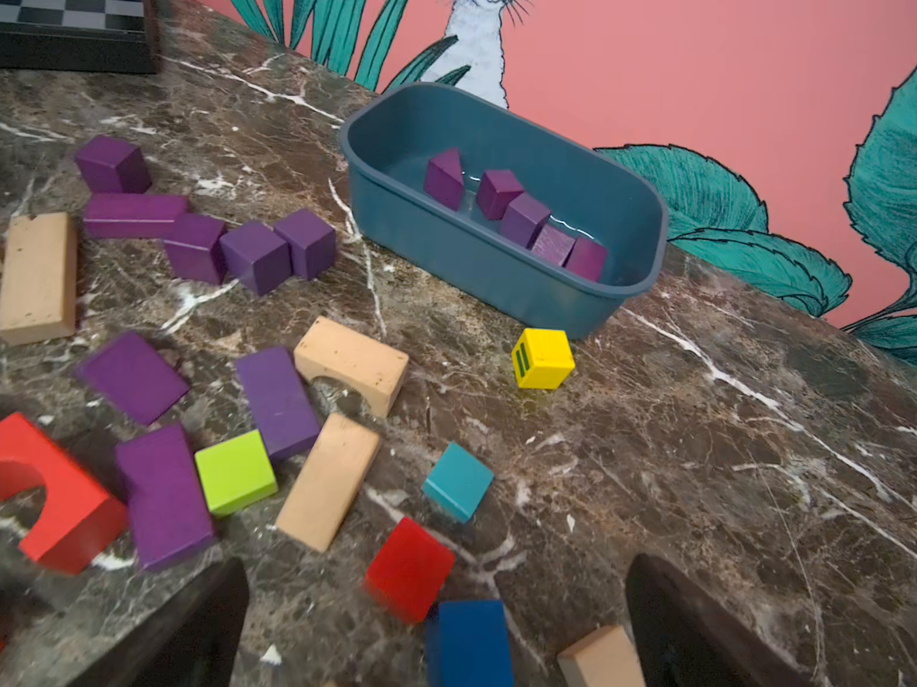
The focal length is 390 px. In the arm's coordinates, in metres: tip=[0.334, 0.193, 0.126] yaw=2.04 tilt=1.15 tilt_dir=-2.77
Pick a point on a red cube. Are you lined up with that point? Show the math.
Red cube: at (414, 563)
Where the gripper would land if lowered vertically: (379, 637)
Error right in the image ≈ 0.009 m
Error up in the image ≈ 0.022 m
Image right, in the arm's axes = (cos(yaw), sin(yaw)) = (cos(2.04), sin(2.04)) = (-0.452, 0.892)
Image up, in the arm's axes = (-sin(yaw), cos(yaw)) = (-0.892, -0.452)
Move = error right × image right + error up × image up = 0.009 × (-0.452, 0.892) + 0.022 × (-0.892, -0.452) = (-0.024, -0.002) m
Target = tip + move = (0.334, 0.193) + (-0.024, -0.002) = (0.310, 0.191) m
Distance to move = √((-0.024)² + (-0.002)²) = 0.024 m
Lined up (within 0.02 m)? 0.024 ≥ 0.02, so no
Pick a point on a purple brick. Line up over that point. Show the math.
Purple brick: at (168, 513)
Where the gripper would land if lowered vertically: (379, 637)
Error right in the image ≈ -0.100 m
Error up in the image ≈ 0.039 m
Image right, in the arm's axes = (cos(yaw), sin(yaw)) = (cos(2.04), sin(2.04)) = (-0.452, 0.892)
Image up, in the arm's axes = (-sin(yaw), cos(yaw)) = (-0.892, -0.452)
Move = error right × image right + error up × image up = -0.100 × (-0.452, 0.892) + 0.039 × (-0.892, -0.452) = (0.010, -0.107) m
Target = tip + move = (0.334, 0.193) + (0.010, -0.107) = (0.344, 0.086) m
Distance to move = √(0.010² + (-0.107)²) = 0.107 m
Lined up already (within 0.02 m)? 0.107 ≥ 0.02, so no
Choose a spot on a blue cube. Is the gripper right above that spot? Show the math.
Blue cube: at (456, 483)
Where the gripper would land if lowered vertically: (379, 637)
Error right in the image ≈ 0.033 m
Error up in the image ≈ 0.064 m
Image right, in the arm's axes = (cos(yaw), sin(yaw)) = (cos(2.04), sin(2.04)) = (-0.452, 0.892)
Image up, in the arm's axes = (-sin(yaw), cos(yaw)) = (-0.892, -0.452)
Move = error right × image right + error up × image up = 0.033 × (-0.452, 0.892) + 0.064 × (-0.892, -0.452) = (-0.072, 0.001) m
Target = tip + move = (0.334, 0.193) + (-0.072, 0.001) = (0.262, 0.194) m
Distance to move = √((-0.072)² + 0.001²) = 0.072 m
Lined up (within 0.02 m)? 0.072 ≥ 0.02, so no
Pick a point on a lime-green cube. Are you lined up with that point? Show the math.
Lime-green cube: at (234, 466)
Where the gripper would land if lowered vertically: (379, 637)
Error right in the image ≈ -0.079 m
Error up in the image ≈ 0.061 m
Image right, in the arm's axes = (cos(yaw), sin(yaw)) = (cos(2.04), sin(2.04)) = (-0.452, 0.892)
Image up, in the arm's axes = (-sin(yaw), cos(yaw)) = (-0.892, -0.452)
Move = error right × image right + error up × image up = -0.079 × (-0.452, 0.892) + 0.061 × (-0.892, -0.452) = (-0.019, -0.098) m
Target = tip + move = (0.334, 0.193) + (-0.019, -0.098) = (0.315, 0.095) m
Distance to move = √((-0.019)² + (-0.098)²) = 0.100 m
Lined up (within 0.02 m)? 0.100 ≥ 0.02, so no
